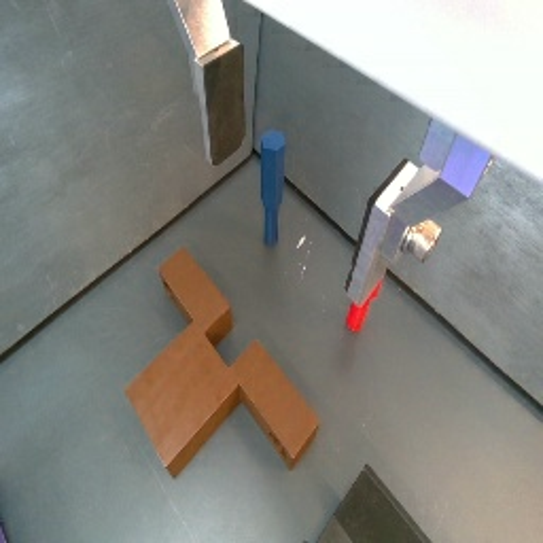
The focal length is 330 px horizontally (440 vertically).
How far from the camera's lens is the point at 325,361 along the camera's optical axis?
30.6 cm

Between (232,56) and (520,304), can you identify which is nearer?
(232,56)

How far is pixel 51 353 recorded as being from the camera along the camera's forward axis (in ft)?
1.012

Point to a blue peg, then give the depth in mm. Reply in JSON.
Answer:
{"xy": [272, 187], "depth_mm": 316}

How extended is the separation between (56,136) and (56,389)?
17.7 centimetres

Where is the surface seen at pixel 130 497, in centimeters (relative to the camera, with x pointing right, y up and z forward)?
(-10.4, -12.9, 25.4)

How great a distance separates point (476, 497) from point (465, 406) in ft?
0.181

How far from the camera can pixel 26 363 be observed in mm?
304

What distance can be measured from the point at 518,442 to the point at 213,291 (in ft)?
0.904

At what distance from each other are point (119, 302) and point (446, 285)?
32.2cm

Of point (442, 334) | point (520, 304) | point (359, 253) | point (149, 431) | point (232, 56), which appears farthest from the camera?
point (442, 334)

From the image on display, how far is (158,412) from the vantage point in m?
0.253

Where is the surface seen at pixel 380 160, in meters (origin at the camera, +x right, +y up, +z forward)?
(0.122, 0.090, 0.351)

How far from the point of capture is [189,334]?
0.284 m

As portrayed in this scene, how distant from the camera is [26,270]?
306 millimetres

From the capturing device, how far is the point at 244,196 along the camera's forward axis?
404mm

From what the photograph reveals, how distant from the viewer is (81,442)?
27.2cm

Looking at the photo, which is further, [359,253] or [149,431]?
[149,431]
